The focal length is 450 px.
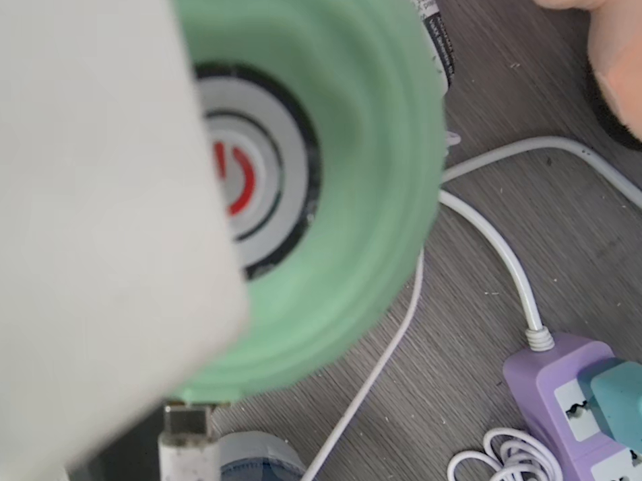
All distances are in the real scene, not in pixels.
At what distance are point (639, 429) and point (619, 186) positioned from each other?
0.14 m

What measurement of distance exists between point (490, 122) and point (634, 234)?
115 millimetres

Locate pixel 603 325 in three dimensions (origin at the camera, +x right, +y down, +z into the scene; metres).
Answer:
(0.175, 0.054, 0.350)

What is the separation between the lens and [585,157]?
34.3cm

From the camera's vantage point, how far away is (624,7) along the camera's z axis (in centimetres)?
29.3

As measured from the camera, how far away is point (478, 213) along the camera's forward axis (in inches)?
12.75

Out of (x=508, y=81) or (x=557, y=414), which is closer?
(x=557, y=414)

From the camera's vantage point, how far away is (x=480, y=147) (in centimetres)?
33.4

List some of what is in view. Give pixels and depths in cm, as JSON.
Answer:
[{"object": "white plug", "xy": [188, 473], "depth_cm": 7.3}]

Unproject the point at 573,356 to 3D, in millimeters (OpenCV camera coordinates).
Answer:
(142, 66, 312)

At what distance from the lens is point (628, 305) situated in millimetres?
354

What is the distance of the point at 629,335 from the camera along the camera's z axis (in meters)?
0.35

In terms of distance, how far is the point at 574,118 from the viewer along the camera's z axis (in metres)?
0.35

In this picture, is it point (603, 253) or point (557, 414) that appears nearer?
point (557, 414)

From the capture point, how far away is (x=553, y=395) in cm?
30.9

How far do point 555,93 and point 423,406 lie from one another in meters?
0.21

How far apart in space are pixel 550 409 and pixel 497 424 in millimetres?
37
